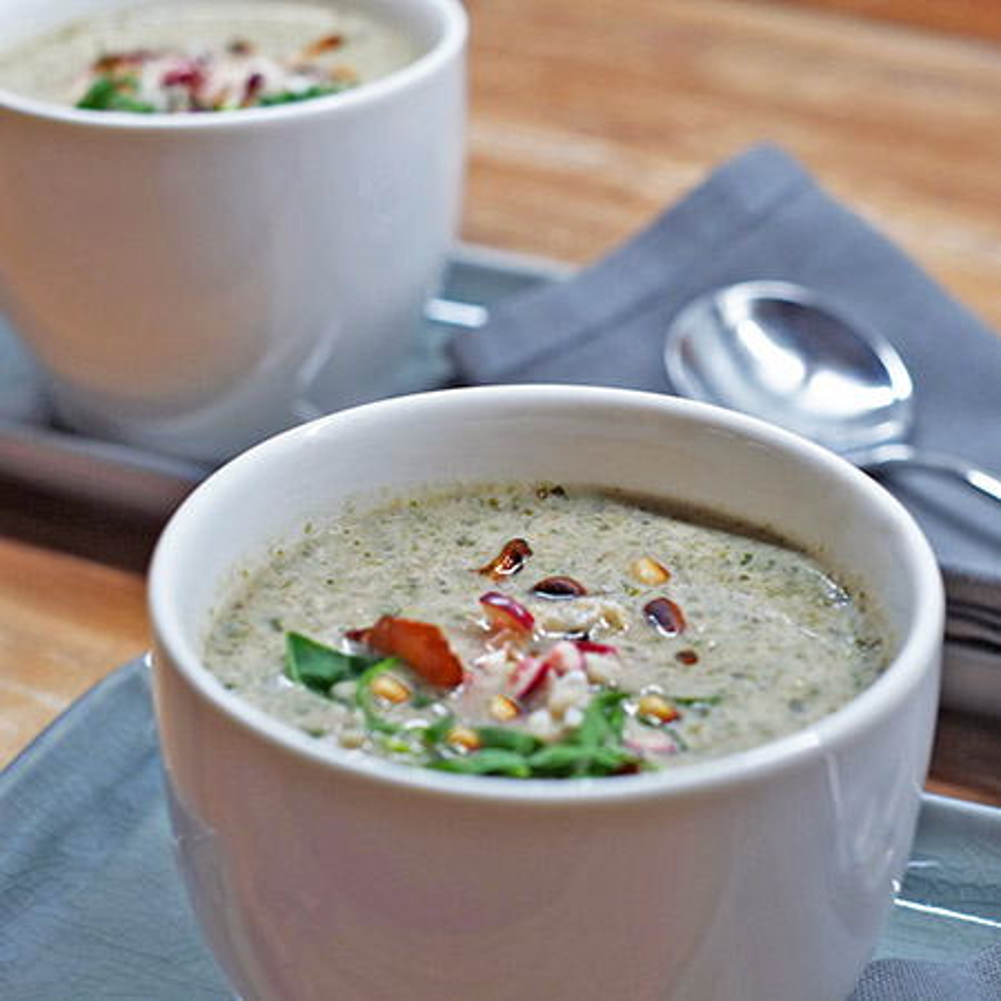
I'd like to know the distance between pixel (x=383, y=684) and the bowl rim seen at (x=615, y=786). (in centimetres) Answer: 6 cm
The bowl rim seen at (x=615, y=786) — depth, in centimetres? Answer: 41 cm
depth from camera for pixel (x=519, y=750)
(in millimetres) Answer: 444 mm
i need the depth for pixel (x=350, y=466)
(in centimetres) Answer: 51 cm
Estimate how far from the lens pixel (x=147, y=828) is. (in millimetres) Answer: 547 mm
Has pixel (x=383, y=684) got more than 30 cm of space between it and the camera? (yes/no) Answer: Yes
